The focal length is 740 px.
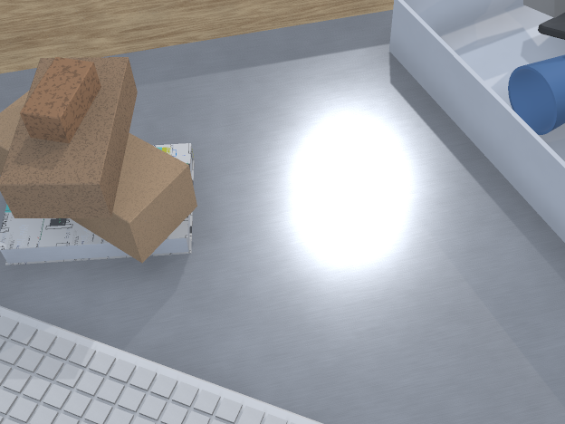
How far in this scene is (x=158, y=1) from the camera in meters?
1.050

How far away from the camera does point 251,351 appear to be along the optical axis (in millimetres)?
627

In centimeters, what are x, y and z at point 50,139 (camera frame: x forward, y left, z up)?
(60.4, 18.9, 5.9)

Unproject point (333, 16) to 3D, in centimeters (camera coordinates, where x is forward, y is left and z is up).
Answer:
(113.7, -7.9, 30.2)

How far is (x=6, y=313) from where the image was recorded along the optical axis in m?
0.643

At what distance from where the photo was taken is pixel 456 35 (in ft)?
2.835

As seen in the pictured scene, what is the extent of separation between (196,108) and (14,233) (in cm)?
23.9

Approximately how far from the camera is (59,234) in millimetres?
679

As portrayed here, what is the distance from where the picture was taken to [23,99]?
70.4cm

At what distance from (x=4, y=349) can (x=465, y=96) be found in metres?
0.492

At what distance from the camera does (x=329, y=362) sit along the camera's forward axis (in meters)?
0.618

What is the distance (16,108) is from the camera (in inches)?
27.41

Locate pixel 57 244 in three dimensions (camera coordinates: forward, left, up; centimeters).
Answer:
(67.2, 20.4, -2.9)

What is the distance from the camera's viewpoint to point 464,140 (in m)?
0.767
